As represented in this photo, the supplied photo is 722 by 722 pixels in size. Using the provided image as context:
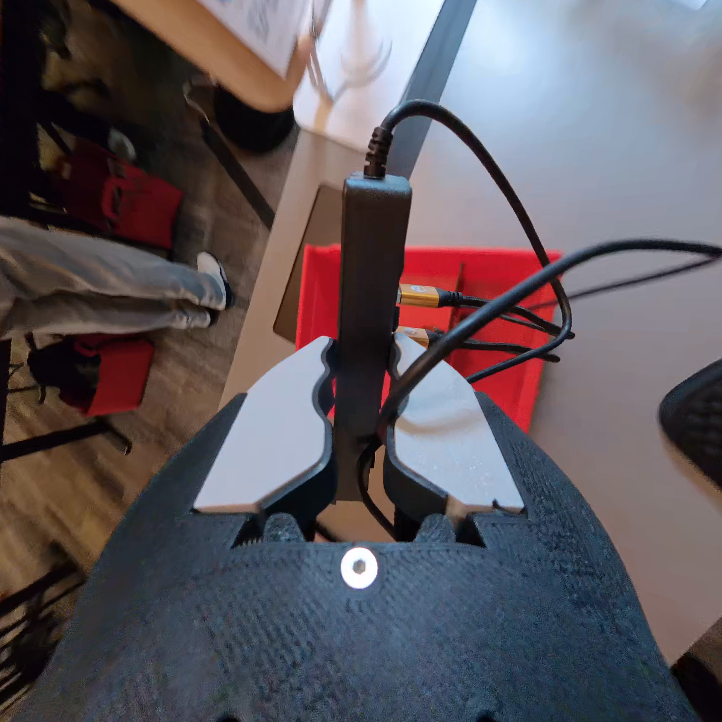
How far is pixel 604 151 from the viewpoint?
13.43 inches

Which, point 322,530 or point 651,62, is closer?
point 651,62

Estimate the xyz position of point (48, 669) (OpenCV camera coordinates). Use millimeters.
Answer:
(-44, 44, 43)

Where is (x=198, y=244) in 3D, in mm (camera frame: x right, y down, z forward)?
(-816, -586, 1520)

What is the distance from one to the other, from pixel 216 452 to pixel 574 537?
0.08 metres

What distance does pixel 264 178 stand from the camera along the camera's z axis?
1.33 m

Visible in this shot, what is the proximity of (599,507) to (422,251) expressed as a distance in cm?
38.6

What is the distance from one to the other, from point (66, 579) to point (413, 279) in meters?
3.59

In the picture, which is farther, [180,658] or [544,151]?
[544,151]

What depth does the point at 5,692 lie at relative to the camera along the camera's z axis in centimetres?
214.4

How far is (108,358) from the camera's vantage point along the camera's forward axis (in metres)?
1.53

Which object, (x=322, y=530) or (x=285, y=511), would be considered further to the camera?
(x=322, y=530)

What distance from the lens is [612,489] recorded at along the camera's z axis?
14.76 inches

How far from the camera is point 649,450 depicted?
14.04 inches

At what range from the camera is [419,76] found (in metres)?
0.40

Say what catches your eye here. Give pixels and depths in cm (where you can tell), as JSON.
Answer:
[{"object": "red bin", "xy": [504, 375]}, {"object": "thick black cord", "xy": [508, 195]}, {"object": "hub", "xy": [371, 297], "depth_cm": 11.1}]

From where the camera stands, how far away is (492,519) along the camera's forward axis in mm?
61

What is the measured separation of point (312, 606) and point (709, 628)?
581 mm
